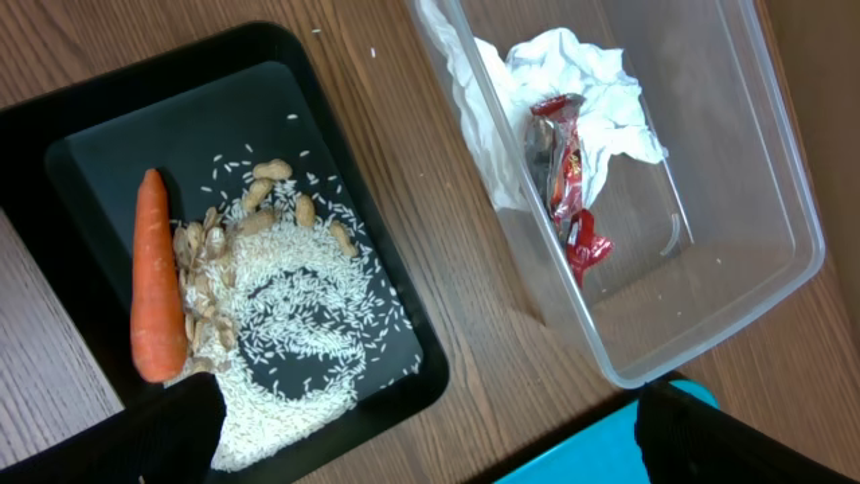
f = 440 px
Distance from the jaw tips to the black tray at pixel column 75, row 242 along the approach axis?
Answer: 17.5 cm
Please find the distance between the carrot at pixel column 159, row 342 and the gripper's fingertips.
Answer: 24.3 cm
What's the sideways correction so the jaws line up with the black tray?
Answer: left by 22.6 cm
